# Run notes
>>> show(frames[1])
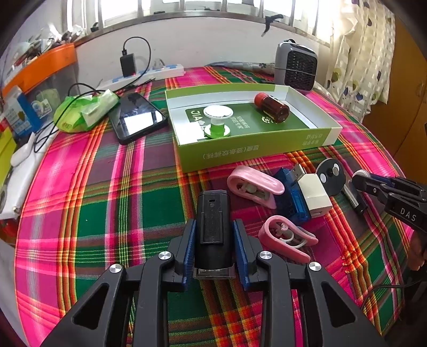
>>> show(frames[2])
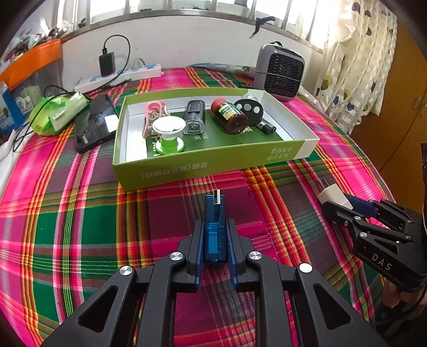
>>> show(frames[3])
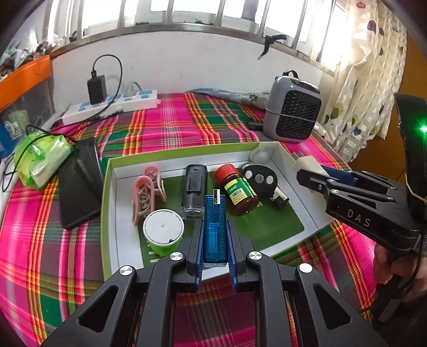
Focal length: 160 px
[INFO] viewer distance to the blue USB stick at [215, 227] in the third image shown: 0.111 metres
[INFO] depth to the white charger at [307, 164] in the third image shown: 0.162 metres
